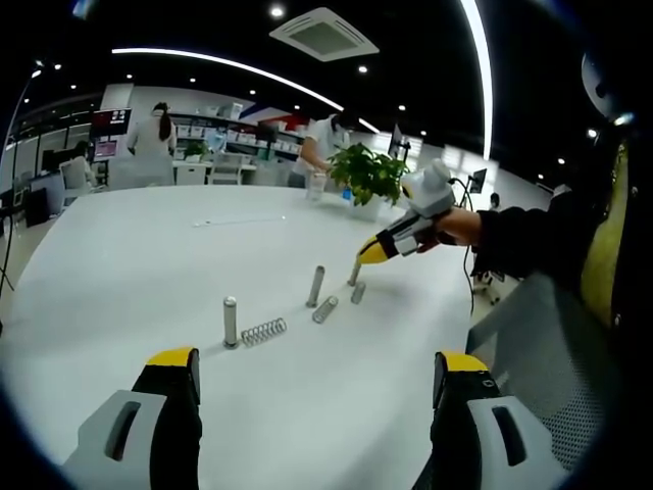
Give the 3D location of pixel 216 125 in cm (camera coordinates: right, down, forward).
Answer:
(-247.2, -296.7, 395.6)

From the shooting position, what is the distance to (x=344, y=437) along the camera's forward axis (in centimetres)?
12.6

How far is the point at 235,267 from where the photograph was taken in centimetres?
33.2

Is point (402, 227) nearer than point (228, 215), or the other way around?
point (402, 227)

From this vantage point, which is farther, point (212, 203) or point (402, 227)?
point (212, 203)

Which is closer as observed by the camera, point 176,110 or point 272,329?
point 272,329

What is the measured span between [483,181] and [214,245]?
2655mm

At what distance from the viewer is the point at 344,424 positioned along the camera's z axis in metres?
0.139

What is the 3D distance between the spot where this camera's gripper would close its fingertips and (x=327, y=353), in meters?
0.112

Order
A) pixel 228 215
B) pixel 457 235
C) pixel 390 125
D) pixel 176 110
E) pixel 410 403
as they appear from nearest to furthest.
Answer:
pixel 410 403
pixel 457 235
pixel 228 215
pixel 176 110
pixel 390 125

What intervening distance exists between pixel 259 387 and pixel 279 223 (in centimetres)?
50.2

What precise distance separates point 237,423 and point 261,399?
32 millimetres

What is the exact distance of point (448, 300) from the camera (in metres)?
0.392

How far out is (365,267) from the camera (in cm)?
45.3

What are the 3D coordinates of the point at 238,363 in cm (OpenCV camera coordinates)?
(-8.0, 10.5, 17.4)

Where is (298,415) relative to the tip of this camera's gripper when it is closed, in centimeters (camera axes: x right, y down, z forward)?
(-2.4, 7.6, 2.4)

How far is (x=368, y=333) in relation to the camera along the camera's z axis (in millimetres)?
262

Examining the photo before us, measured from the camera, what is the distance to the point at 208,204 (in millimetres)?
639

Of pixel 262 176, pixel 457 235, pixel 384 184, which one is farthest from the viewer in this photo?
pixel 262 176

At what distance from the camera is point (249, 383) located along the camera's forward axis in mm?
158

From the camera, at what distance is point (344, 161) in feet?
2.836

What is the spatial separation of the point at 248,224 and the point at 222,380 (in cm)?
45.1

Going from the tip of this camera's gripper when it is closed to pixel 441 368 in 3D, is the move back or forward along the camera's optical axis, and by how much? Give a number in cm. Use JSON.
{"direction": "back", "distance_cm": 3.3}

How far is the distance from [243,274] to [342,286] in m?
0.163

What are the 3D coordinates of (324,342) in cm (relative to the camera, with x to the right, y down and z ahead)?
(0.2, 10.3, 23.2)

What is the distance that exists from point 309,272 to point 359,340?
16.8 cm

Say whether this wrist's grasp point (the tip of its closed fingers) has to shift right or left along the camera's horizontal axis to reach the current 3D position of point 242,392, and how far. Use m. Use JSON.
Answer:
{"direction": "left", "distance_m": 0.072}
